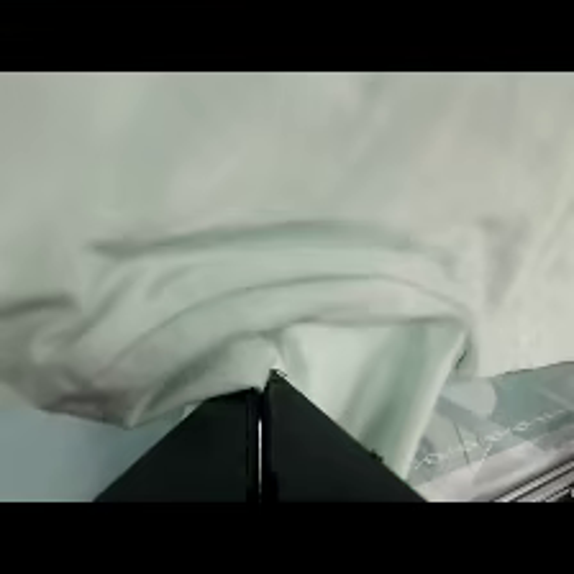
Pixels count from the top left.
**Which is nearer to the camera, would you say: pixel 472,424 or pixel 549,467?
[A] pixel 549,467 [B] pixel 472,424**
[B]

**Which is the closer of the two, pixel 500,429 or pixel 565,418?
[A] pixel 565,418 [B] pixel 500,429**
[B]

**does pixel 524,467 sit closer to the lens than pixel 483,462 does
[A] Yes [B] No**
[B]

**Estimate the distance between the camera and pixel 570,370.
[A] 90.8 cm [B] 43.1 cm [C] 191.5 cm [D] 20.4 cm**
[B]

